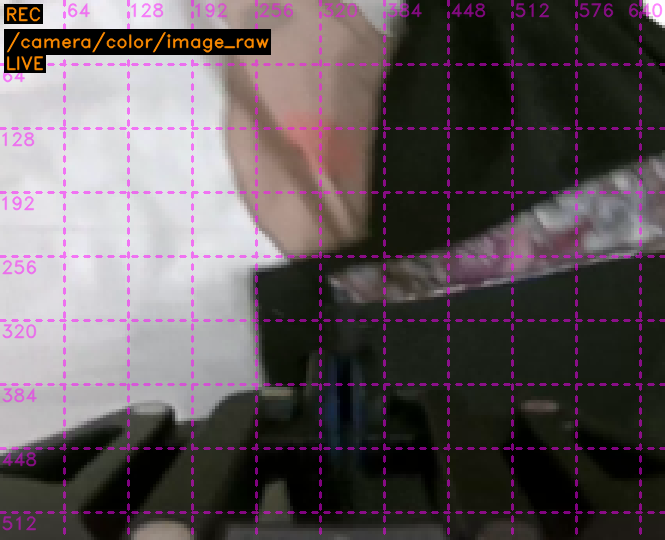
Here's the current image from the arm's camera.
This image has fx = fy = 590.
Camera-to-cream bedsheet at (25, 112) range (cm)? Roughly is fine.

22 centimeters

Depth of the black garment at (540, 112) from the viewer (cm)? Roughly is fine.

23 centimeters

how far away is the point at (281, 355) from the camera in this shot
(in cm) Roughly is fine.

22 centimeters

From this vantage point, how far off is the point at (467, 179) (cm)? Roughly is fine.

23 centimeters

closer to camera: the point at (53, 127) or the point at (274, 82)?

The point at (53, 127)

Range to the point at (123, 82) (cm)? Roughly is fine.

24 centimeters

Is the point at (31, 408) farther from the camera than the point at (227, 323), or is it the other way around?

The point at (227, 323)

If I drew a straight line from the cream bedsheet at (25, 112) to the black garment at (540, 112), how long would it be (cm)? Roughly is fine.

22 centimeters

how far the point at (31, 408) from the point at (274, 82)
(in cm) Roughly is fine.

17 centimeters

